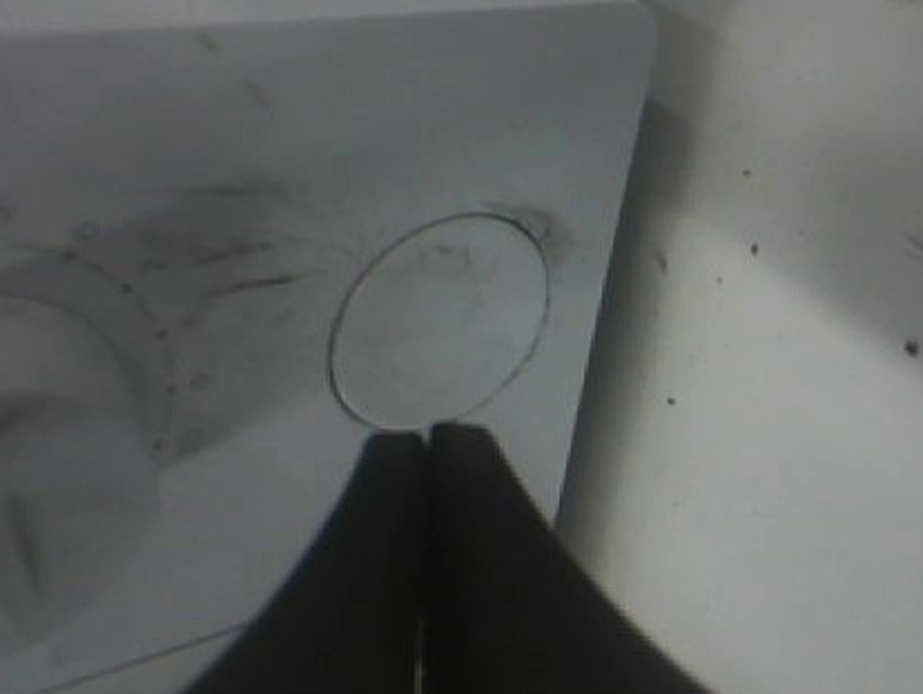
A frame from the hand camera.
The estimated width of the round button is 3.6 centimeters.
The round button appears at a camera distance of 15.7 centimeters.
